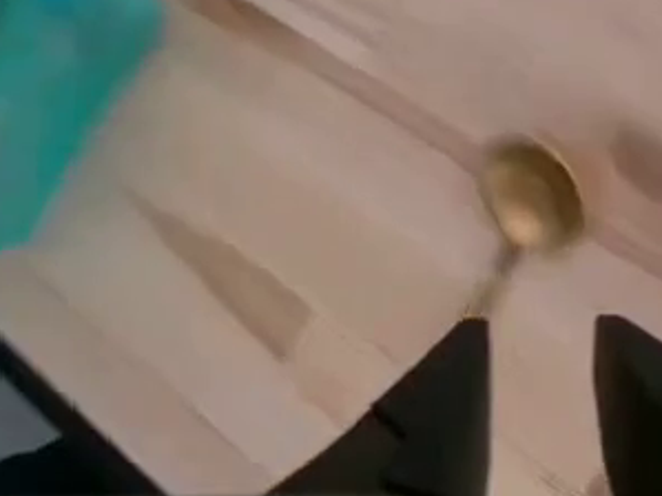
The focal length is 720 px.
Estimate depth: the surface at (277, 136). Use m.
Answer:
0.297 meters.
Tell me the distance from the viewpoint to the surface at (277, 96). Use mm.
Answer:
293 millimeters.
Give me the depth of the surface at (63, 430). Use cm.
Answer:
41.8 centimeters.
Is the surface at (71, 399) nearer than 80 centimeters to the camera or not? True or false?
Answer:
True.
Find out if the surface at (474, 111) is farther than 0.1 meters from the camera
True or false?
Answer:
True.
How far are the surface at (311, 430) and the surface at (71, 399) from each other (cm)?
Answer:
15.5 centimeters.
